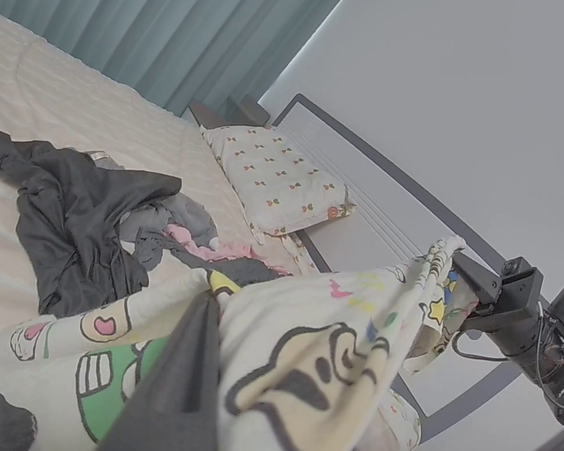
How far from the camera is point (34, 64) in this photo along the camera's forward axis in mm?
635

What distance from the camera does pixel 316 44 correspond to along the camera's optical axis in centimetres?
157.1

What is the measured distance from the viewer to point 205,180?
97.7 cm

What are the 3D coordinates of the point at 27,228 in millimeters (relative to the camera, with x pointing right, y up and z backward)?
(-367, -28, -349)

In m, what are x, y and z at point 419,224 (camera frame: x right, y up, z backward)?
(0.444, -0.012, -0.965)

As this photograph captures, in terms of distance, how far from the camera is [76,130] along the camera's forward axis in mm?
618

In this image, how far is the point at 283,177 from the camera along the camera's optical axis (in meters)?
1.144

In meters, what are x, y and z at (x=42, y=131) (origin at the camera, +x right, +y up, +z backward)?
(-0.535, 0.183, -0.511)

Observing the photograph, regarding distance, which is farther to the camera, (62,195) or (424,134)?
(424,134)

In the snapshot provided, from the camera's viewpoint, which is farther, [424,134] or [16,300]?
[424,134]

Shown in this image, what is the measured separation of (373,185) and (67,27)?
1.557 meters

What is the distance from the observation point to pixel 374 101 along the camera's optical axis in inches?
47.71

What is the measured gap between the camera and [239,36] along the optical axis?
1441 mm

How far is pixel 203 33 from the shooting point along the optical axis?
4.317ft

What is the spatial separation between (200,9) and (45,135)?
3.823 feet

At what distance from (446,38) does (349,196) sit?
30.88 inches

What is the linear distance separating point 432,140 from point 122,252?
1.028m

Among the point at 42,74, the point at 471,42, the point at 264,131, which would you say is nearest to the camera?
the point at 42,74

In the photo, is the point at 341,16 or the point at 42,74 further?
the point at 341,16

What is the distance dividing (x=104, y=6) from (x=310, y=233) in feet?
4.657

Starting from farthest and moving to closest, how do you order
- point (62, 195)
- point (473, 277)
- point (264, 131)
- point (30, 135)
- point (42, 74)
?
1. point (264, 131)
2. point (42, 74)
3. point (30, 135)
4. point (62, 195)
5. point (473, 277)

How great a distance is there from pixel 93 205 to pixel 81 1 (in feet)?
4.171

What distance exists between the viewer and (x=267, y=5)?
1.371m
